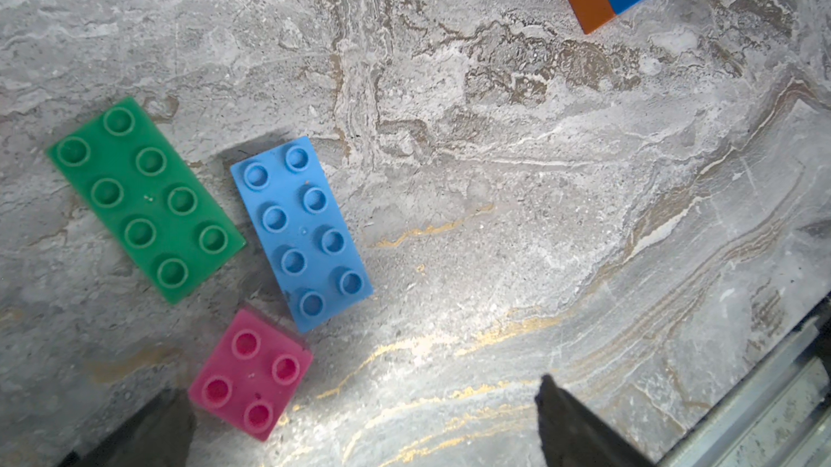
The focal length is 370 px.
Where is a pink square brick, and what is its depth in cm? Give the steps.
Position in the image: (246, 383)
Edge pixels: (214, 351), (290, 398)
Size in pixels = sqrt((290 - 214)^2 + (398 - 351)^2) = 89 px
Physical size: about 3.1 cm
Distance from the camera = focal length * physical size / size in pixels = 370 * 3.1 / 89 = 12.9 cm
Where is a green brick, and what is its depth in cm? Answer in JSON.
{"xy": [117, 160], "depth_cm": 12.4}
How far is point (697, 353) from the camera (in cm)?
20.7
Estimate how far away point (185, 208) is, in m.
0.129
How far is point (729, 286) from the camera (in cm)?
21.9
